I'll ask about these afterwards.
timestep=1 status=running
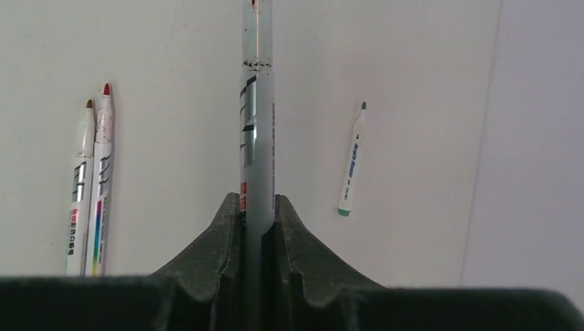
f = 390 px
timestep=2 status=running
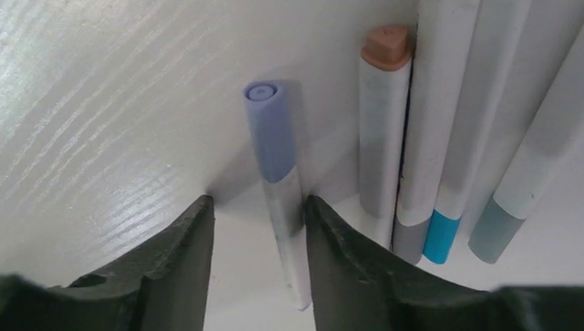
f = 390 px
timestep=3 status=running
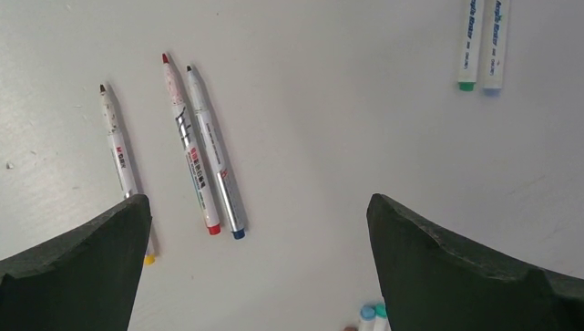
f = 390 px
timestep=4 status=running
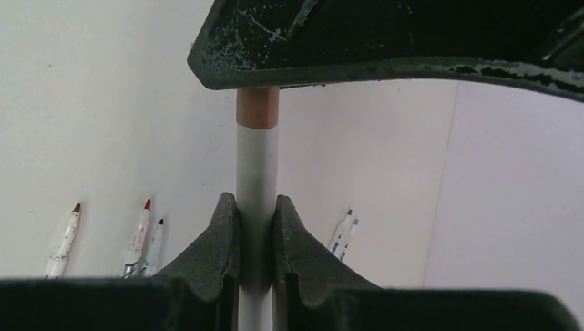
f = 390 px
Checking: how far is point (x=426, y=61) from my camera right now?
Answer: 7.2cm
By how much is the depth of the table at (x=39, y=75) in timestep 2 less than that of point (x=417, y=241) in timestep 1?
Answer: 40.1cm
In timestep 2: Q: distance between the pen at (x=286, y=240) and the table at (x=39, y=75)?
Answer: 10.3cm
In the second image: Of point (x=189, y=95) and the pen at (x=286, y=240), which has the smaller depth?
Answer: point (x=189, y=95)
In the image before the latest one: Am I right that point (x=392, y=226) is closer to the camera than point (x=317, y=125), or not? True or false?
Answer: true
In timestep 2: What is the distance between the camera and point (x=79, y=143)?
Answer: 12.7cm
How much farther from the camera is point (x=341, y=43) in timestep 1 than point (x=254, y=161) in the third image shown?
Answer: 5.7cm
